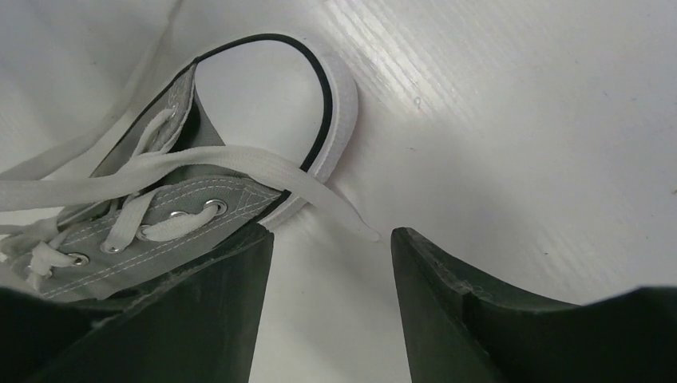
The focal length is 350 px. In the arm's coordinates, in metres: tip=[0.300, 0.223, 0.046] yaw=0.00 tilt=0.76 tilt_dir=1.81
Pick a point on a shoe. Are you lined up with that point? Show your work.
Shoe: pixel (224, 155)
Where the gripper would land if lowered vertically: (344, 216)
Offset right in the image ≈ -0.045 m
Offset up in the image ≈ 0.033 m
Image right, in the arm's axes = (cos(yaw), sin(yaw)) = (cos(0.00), sin(0.00)) = (1.000, 0.000)
Image up, in the arm's axes = (-sin(yaw), cos(yaw)) = (0.000, 1.000)
Move = offset right × image right + offset up × image up = -0.045 × (1.000, 0.000) + 0.033 × (0.000, 1.000) = (-0.045, 0.033) m
Target = tip + move = (0.300, 0.223) + (-0.045, 0.033) = (0.255, 0.256) m
Distance to move = √((-0.045)² + 0.033²) = 0.056 m
Lined up (within 0.02 m)? 0.056 ≥ 0.02, so no
